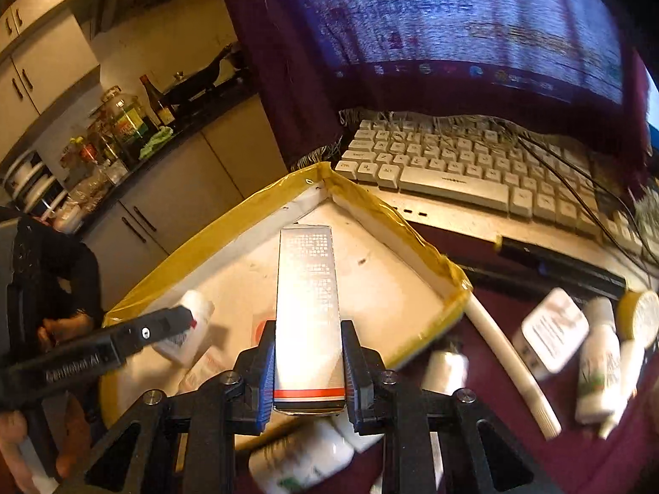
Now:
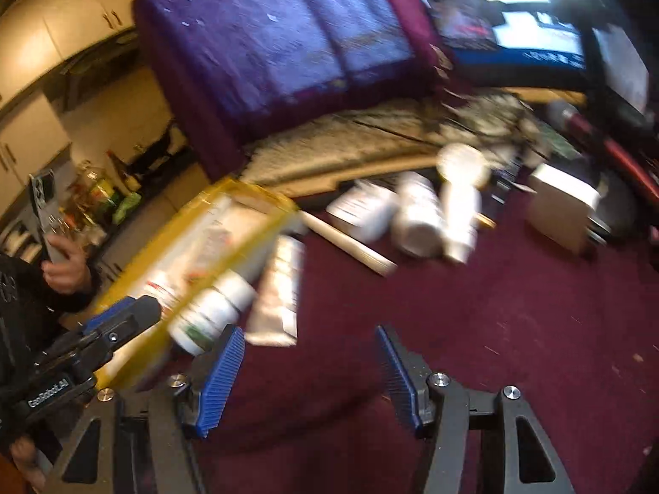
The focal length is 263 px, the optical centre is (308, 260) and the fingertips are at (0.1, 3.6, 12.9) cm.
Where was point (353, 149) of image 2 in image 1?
[519, 190]
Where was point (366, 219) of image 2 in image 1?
[559, 361]
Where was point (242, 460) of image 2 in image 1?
out of view
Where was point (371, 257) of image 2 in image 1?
[549, 421]
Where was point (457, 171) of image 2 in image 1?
[643, 329]
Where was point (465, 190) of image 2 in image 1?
[640, 354]
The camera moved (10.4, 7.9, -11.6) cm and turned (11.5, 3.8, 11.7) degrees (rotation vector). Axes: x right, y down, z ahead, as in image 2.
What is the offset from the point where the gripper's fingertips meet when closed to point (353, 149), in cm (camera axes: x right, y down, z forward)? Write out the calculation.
In image 1: (519, 190)
Lens distortion: too large to triangulate
Estimated depth ≈ 29.9 cm
Right of the camera ≈ 5.5 cm
Down from the camera ≈ -13.7 cm
From the fingertips = (right, down, depth) − fingertips = (5.5, -13.7, 29.9) − (0.1, 3.6, 12.9) = (5.4, -17.3, 17.0) cm
Is that point where the fingertips would close? no
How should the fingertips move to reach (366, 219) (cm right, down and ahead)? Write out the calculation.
In image 1: (559, 361)
Lens distortion: too large to triangulate
Estimated depth ≈ 20.4 cm
Right of the camera ≈ 4.7 cm
Down from the camera ≈ -3.3 cm
From the fingertips = (right, down, depth) − fingertips = (4.7, -3.3, 20.4) − (0.1, 3.6, 12.9) = (4.6, -6.9, 7.5) cm
Is that point where the fingertips would close? no
